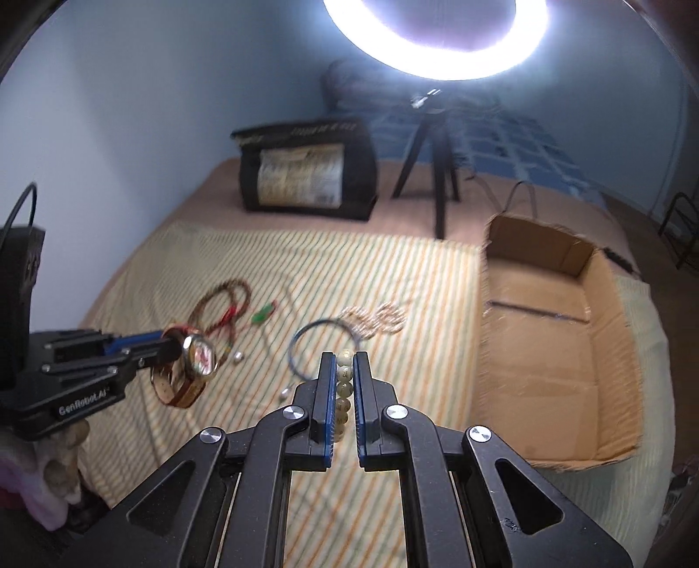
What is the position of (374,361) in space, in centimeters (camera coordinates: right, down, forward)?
(2.9, 6.7, 24.7)

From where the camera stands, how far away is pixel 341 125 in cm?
31.4

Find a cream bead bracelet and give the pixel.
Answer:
(344, 394)

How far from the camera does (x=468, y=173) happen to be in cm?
46.8

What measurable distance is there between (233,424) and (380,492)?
0.148m

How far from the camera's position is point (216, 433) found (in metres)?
0.065

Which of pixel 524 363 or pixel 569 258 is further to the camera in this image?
pixel 569 258

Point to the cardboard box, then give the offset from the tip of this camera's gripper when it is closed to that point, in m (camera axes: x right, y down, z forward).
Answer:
[555,341], offset (0.227, 0.018, 0.091)

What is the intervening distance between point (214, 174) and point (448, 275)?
1.950 ft

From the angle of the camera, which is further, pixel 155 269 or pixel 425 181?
pixel 425 181

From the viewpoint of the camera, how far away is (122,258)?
16.30 inches

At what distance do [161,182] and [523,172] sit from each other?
83.4cm

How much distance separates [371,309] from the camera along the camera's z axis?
28.6 cm

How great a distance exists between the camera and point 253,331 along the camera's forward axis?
11.24 inches

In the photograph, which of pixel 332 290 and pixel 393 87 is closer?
pixel 332 290

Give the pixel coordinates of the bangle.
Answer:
[318, 345]

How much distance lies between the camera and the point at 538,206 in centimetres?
38.2

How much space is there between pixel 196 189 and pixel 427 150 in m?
0.580

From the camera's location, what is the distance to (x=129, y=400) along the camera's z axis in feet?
0.775

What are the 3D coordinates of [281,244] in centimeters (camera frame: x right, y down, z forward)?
(-8.8, -6.5, 36.9)
